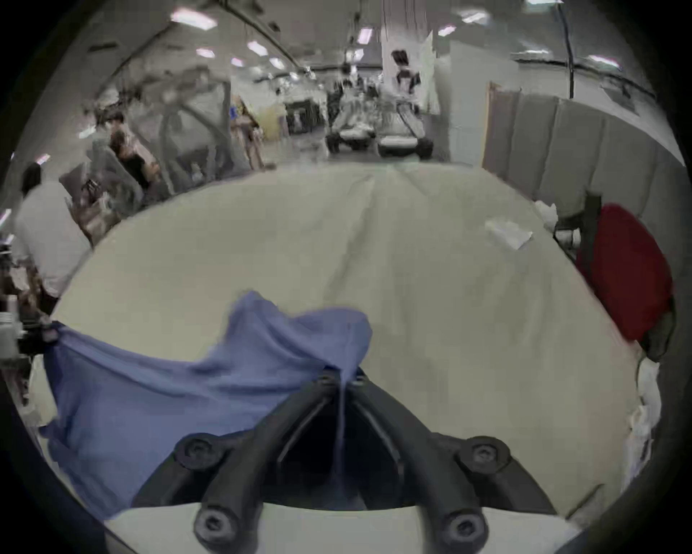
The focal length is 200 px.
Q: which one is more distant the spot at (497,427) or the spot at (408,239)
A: spot at (408,239)
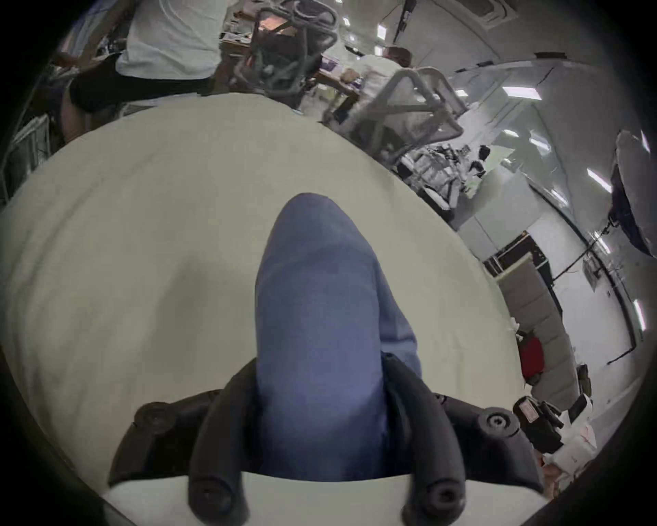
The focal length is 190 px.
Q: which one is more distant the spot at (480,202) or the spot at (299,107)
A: spot at (480,202)
